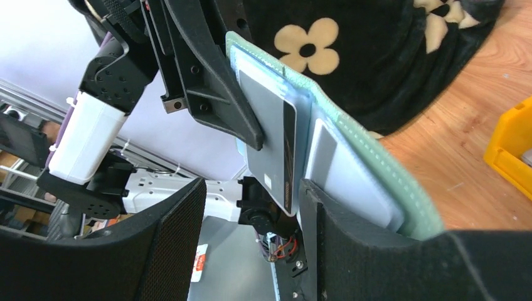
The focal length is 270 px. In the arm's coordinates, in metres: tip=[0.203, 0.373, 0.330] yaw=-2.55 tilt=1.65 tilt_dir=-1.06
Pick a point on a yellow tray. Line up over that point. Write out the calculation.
Yellow tray: at (510, 142)
Going straight down, the gripper lands: below the picture
Gap right in the picture ≈ 0.133 m
Gap up in the picture ≈ 0.128 m
Picture right, in the arm's axes = (cos(yaw), sin(yaw)) = (cos(-2.55), sin(-2.55)) = (-0.830, -0.558)
Picture up, in the arm's axes = (-sin(yaw), cos(yaw)) = (0.558, -0.830)
Move = gap right · picture right + gap up · picture up = 0.133 · (-0.830, -0.558) + 0.128 · (0.558, -0.830) = (-0.039, -0.180) m
New position = tip + move = (0.203, 0.373) + (-0.039, -0.180) = (0.164, 0.193) m
Length of the move = √((-0.039)² + (-0.180)²) = 0.184 m
Lined up already (within 0.02 m)? 0.184 ≥ 0.02, so no
